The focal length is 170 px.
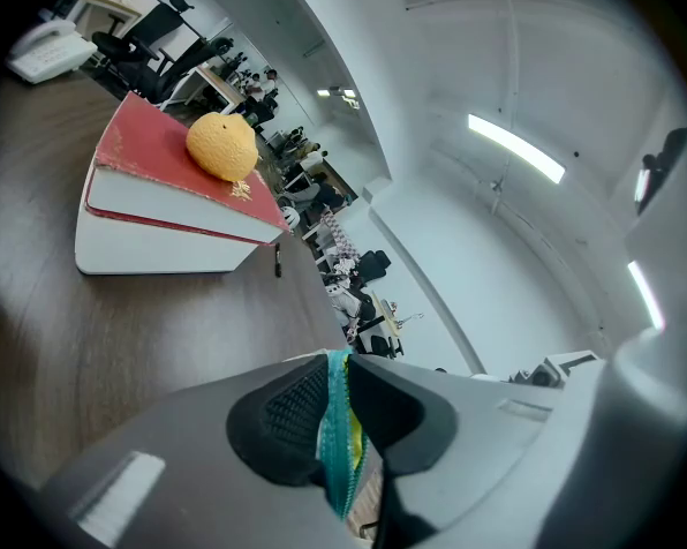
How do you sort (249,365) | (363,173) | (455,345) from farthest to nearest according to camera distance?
(363,173) > (455,345) > (249,365)

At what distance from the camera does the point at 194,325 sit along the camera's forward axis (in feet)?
0.60

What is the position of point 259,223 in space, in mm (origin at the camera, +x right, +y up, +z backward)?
(-122, 75, -233)

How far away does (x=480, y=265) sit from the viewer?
7.037 feet

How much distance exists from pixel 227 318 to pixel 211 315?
0.090 ft

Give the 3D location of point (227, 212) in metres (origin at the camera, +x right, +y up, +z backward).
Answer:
(-0.137, 0.073, -0.175)

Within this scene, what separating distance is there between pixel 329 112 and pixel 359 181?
11.105 ft

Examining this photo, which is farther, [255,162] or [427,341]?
[427,341]

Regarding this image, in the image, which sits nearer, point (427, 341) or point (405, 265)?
point (427, 341)

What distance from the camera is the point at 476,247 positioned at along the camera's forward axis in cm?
223.1

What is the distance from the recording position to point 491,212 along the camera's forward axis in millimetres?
2220

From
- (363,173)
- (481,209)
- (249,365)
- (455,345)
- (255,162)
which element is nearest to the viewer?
(255,162)

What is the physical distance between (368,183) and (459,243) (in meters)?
2.13

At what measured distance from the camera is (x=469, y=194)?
248.9 centimetres

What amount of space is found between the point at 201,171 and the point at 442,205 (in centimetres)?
331.9

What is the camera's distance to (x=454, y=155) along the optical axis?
7.981 ft

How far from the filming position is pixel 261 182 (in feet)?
0.95

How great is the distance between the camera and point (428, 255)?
8.328ft

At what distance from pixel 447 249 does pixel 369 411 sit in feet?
9.40

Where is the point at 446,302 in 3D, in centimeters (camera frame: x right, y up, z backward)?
(145.2, -40.0, -222.4)

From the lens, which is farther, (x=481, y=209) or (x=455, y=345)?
(x=481, y=209)

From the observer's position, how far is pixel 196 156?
5.29 inches

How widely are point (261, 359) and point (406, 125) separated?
3.50m
